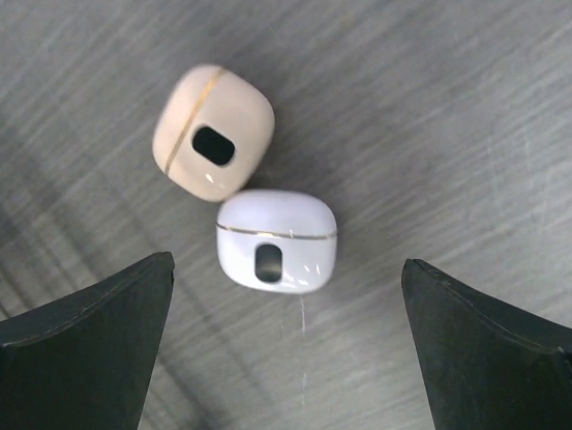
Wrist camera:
What's the range from the camera to the beige twin case @ x=212, y=131?
approximately 16.4cm
Does the white charging case @ x=276, y=239 lie farther from the camera than the spot at x=98, y=199?
no
Which is the closer of the two, the spot at x=458, y=316 or the spot at x=550, y=188?
the spot at x=458, y=316
Given the spot at x=185, y=1 and the spot at x=67, y=279, return the one farther from the camera.
the spot at x=67, y=279
Say the depth of the spot at x=367, y=4.
approximately 16.0cm
I want to know how far the spot at x=458, y=316 is from the beige twin case @ x=212, y=131.
approximately 11.4cm
What depth would a depth sensor at the camera report for the spot at x=445, y=81?
approximately 16.0cm
